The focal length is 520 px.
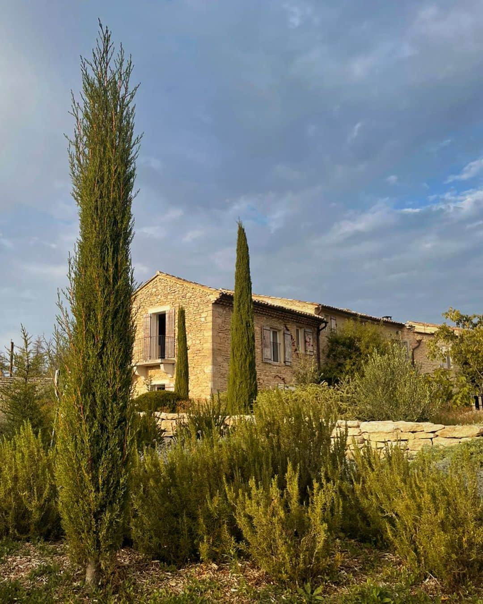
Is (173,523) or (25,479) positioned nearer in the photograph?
(173,523)

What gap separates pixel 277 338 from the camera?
71.3ft

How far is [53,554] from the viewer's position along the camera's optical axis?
16.3 feet

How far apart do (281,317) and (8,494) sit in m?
16.7

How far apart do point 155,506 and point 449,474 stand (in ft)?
9.11

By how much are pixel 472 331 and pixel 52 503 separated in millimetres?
14196

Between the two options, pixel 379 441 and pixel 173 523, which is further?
pixel 379 441

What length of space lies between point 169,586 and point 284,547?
3.38ft

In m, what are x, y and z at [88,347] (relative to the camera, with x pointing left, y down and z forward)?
(1.27, 0.38, 4.32)

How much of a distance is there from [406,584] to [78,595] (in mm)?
2536

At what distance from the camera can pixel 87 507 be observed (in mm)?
4129

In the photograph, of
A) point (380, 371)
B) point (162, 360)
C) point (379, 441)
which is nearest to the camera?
point (379, 441)

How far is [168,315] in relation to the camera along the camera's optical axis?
20875 millimetres

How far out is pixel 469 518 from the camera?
13.5 feet

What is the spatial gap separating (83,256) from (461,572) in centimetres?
400

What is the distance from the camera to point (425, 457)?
5023mm

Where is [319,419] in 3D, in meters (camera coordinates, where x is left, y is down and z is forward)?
(-0.90, 1.37, 6.03)

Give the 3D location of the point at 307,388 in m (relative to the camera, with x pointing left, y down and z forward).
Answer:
(-1.86, 2.44, 14.69)

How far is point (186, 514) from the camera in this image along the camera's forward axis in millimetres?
4820

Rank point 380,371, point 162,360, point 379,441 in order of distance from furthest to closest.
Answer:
point 162,360 > point 380,371 > point 379,441

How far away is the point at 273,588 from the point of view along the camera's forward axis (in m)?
4.00

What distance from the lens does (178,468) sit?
16.6 feet

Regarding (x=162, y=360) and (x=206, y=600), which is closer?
(x=206, y=600)
